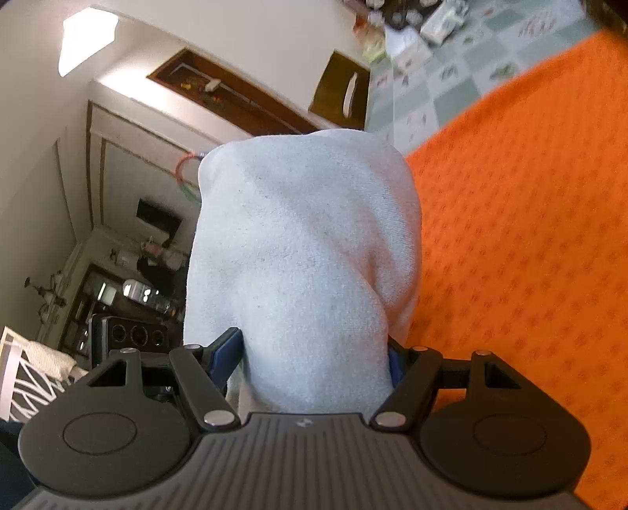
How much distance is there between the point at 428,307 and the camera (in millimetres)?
292

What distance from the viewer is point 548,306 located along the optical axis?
0.591 feet

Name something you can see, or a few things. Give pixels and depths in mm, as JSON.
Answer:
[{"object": "orange cloth", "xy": [530, 243], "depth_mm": 216}, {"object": "green checked tablecloth", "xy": [451, 79], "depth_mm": 415}]

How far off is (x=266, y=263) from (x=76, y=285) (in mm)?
5412

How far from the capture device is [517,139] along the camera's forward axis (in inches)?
10.21

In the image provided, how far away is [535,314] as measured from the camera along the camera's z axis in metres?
0.188

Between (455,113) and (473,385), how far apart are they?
0.454 metres

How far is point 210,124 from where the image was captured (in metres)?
2.416

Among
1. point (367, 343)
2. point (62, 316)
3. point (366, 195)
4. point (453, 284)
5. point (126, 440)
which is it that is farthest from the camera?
point (62, 316)

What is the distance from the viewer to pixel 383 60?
2.402 feet

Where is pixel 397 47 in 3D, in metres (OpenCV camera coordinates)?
(0.207, -0.510, 0.521)

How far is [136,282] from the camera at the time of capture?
420.0 cm

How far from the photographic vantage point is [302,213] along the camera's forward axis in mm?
111

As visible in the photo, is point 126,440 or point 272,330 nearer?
point 126,440

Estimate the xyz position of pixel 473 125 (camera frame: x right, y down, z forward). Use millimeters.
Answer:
(227, -194, 325)

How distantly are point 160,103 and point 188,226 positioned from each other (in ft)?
6.419

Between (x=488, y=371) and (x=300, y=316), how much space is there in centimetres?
6.5

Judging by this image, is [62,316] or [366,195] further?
[62,316]
